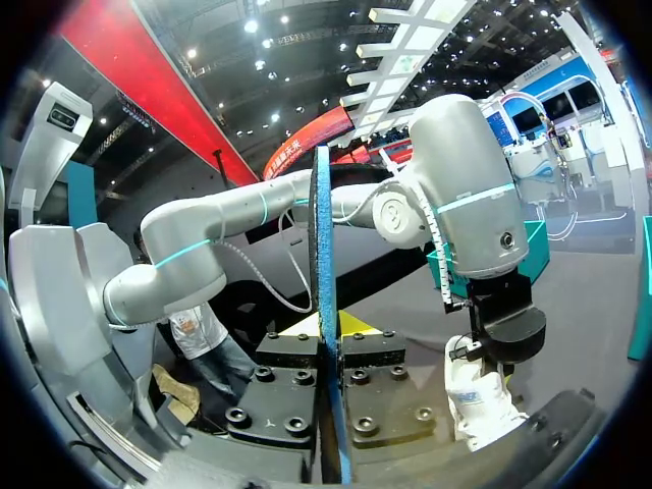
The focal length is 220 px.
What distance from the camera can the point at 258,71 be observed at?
4074mm

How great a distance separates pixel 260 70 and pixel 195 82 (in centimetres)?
170.6

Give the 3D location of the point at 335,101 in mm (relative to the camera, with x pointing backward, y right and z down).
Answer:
(-5886, 150, -4203)

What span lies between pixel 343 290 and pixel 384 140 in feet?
19.72

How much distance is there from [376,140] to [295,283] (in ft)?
19.90

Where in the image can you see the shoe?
[476, 398]

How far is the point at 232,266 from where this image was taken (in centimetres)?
247.4

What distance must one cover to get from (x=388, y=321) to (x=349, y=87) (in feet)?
22.39

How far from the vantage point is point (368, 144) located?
22.106 feet

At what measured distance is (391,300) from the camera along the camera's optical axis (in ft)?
2.78

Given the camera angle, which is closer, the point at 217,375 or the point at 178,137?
the point at 217,375

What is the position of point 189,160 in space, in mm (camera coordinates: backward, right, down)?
(-5388, -4365, -2310)

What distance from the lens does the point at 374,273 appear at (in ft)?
8.90

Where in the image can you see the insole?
[326, 284]

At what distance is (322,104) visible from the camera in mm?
5853

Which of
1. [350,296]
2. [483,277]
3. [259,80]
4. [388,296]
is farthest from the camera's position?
[259,80]

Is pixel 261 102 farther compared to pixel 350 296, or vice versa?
pixel 261 102

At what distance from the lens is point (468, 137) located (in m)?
0.16

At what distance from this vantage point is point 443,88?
585.3 cm
